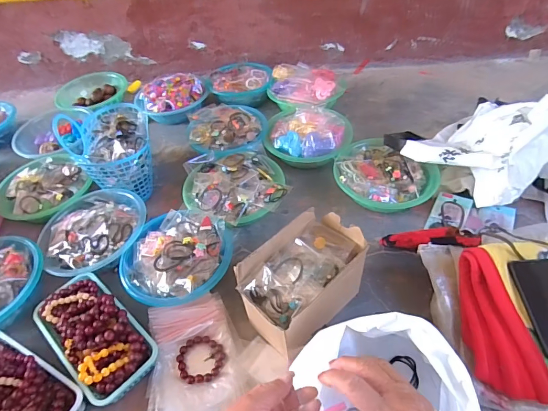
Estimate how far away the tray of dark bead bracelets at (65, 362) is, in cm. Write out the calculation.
Endpoints: (56, 290), (132, 388)
Actual size: about 22.6 cm
Size in the image = sqrt((132 - 56)^2 + (388 - 290)^2) = 124 px
Focal length: about 370 px
Distance from the camera = focal length * actual size / size in the image = 370 * 22.6 / 124 = 67.4 cm
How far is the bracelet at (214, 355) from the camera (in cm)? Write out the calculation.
Endpoints: (175, 359), (226, 359)
Actual size: about 9.0 cm
Size in the image = 226 - 175 = 51 px
Distance from the camera = focal length * actual size / size in the image = 370 * 9.0 / 51 = 65.3 cm
